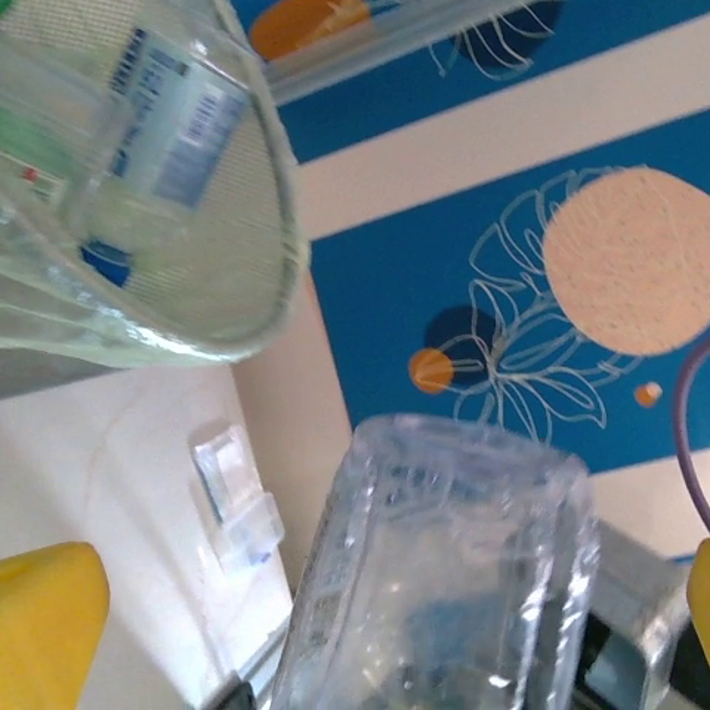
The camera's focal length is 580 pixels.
- How far is the blue label at (169,124) in front of your fingers, counting only the gripper's forward direction?
a. 0.355 metres
b. 0.253 metres
- b
- How far is the round translucent bin at (244,311) in front of your fingers, counting only the gripper's forward direction?
a. 0.212 metres
b. 0.465 metres
- a
- In the image, to point at the blue label at (169,124), up or down for the end effector?
a. down
b. up
- b
- does the gripper need to shift right to line up with the blue label at (169,124)
a. No
b. Yes
- a
- do i go right to grab the round translucent bin at (244,311)?
a. Yes
b. No
- b
